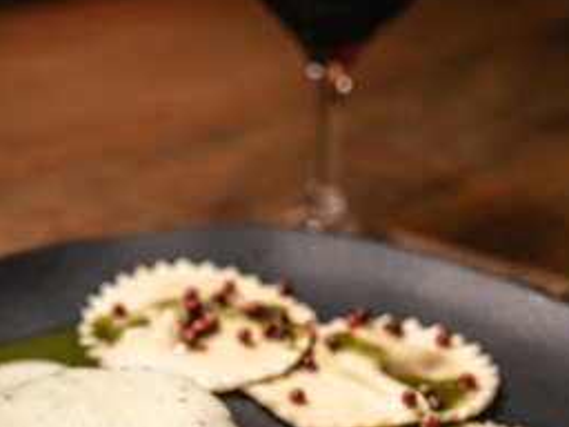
what's the real distance the spot at (265, 408) to the wine glass stem at (327, 147)
Use mm. A rough figure will do. Return JSON.

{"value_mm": 241}

Give me the depth of the wine glass stem. Use mm. A rough figure will do. Return JSON.

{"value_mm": 989}

Which lies at the greater depth: the spot at (494, 187) or the spot at (121, 399)? Return JSON.

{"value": "spot at (494, 187)"}

What distance is the spot at (265, 408) from the camera at? Use mm. A rough figure will do. Return JSON.

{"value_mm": 769}

How far is the spot at (267, 370) from me, looking through this camera? Use mm. A rough figure will do. Return JSON.

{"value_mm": 781}

Estimate the true distance between the spot at (267, 370) and the spot at (494, 187). Use mm. A rough figure will do. Return JSON.

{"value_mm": 367}

